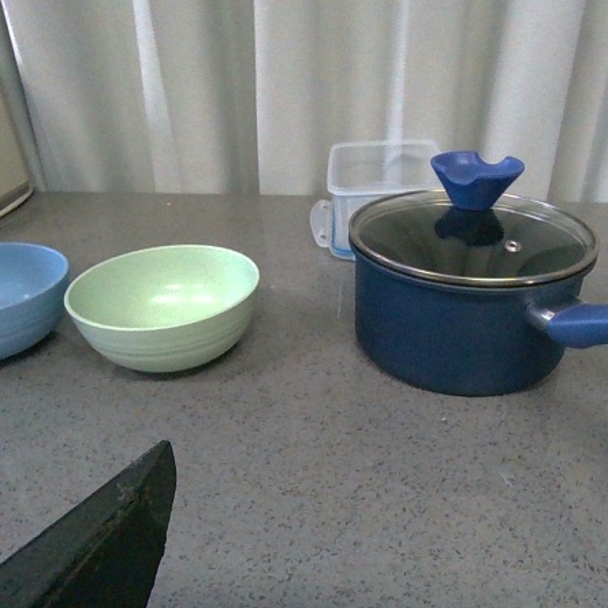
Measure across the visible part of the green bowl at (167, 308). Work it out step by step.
Physical span ≈ 12.2 cm
Opposite edges: (66, 308), (253, 308)
Apparent span = 253 − 66 = 187 px
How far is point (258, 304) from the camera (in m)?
0.472
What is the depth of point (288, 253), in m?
0.571
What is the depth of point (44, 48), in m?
0.653
